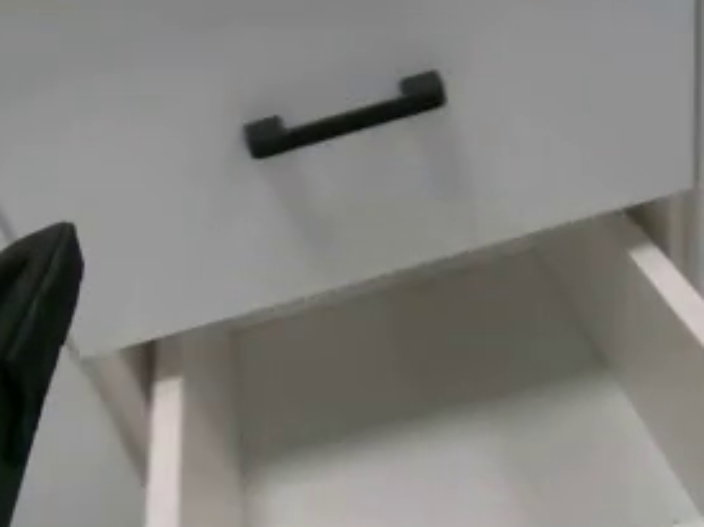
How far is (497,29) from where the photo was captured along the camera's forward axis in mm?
428

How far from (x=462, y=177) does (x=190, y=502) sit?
23.4cm

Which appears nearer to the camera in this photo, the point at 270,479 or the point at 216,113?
the point at 216,113

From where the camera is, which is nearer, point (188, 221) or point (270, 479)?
point (188, 221)

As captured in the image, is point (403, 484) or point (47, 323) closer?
point (47, 323)

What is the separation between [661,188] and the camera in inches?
19.30

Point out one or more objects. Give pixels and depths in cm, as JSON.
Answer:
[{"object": "drawer", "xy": [160, 520], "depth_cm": 42.7}]

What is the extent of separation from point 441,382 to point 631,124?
0.273m

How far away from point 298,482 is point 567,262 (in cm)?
27.1

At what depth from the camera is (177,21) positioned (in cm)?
40.3

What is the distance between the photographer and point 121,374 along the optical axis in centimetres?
50.2

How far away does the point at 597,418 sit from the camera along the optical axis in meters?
0.602

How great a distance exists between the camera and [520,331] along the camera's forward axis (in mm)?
687

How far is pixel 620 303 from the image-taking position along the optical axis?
0.567 metres

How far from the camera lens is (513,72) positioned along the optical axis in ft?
1.447

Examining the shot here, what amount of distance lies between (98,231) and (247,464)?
24.8 cm

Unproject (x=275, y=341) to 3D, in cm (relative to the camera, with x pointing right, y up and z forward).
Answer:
(-6.6, -7.0, 73.5)

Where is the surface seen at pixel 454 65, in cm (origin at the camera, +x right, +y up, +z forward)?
(5.3, 10.0, 43.4)
